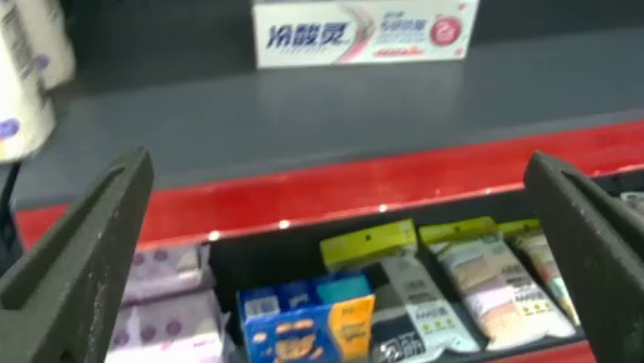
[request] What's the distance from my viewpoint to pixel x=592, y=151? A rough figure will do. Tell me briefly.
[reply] Somewhere near 39 cm.
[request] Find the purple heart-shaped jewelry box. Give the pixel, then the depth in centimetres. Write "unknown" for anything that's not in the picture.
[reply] unknown
